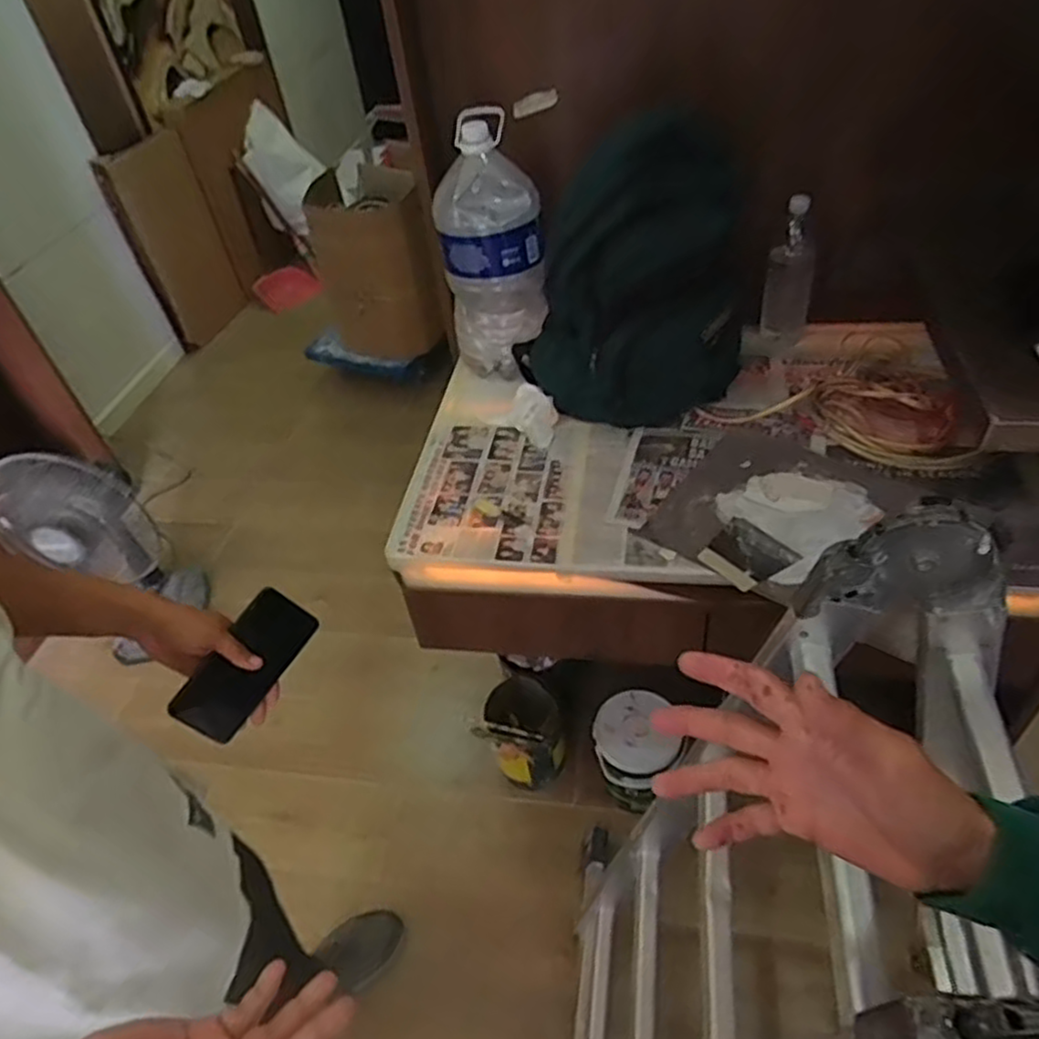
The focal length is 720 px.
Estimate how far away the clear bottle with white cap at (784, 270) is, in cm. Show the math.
Edges: (801, 194), (780, 344)
Real size ≈ 26.1 cm
Apparent size = √((801 - 780)² + (344 - 194)²) = 151 px
Distance = focal length × real size / apparent size = 720 × 26.1 / 151 = 124.5 cm
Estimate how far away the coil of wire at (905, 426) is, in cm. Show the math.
Edges: (810, 407), (981, 457)
Real size ≈ 27.1 cm
Apparent size = √((981 - 810)² + (457 - 407)²) = 178 px
Distance = focal length × real size / apparent size = 720 × 27.1 / 178 = 109.6 cm
